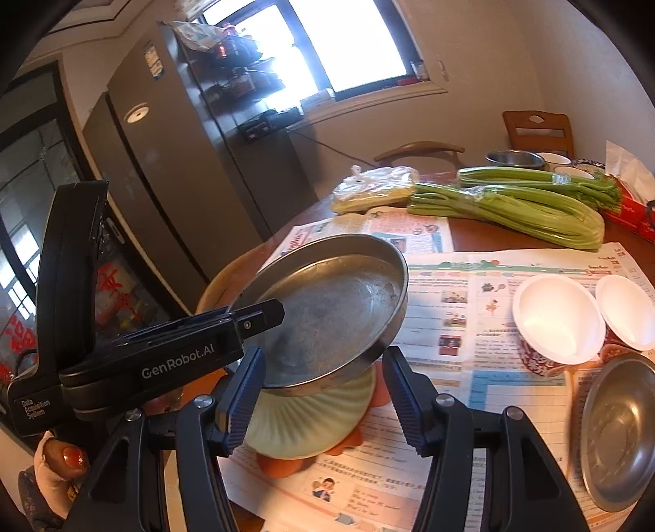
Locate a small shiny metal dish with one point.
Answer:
[618, 430]

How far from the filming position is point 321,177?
139.5 cm

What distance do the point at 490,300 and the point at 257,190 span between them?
0.946 m

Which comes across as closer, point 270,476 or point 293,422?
point 270,476

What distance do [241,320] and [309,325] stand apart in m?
0.049

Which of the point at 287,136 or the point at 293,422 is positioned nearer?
the point at 293,422

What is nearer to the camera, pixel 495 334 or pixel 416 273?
pixel 495 334

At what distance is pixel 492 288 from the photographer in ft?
0.873

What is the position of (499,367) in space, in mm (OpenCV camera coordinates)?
(170, 79, 193)

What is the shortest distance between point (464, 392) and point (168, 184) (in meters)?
1.201

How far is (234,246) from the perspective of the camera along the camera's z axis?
102.8 cm

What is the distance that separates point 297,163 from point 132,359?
1430mm

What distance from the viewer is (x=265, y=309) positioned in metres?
0.161

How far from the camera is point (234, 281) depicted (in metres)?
0.526

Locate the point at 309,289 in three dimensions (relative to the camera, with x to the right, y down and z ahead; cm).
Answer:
(-1.2, 0.3, 19.6)

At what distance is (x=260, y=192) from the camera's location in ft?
3.222

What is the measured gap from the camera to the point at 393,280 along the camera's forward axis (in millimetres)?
157

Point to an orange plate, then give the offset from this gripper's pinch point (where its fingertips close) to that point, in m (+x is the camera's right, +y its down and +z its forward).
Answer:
(283, 467), offset (-0.037, 0.119, 0.044)

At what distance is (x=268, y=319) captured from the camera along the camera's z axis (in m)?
0.162
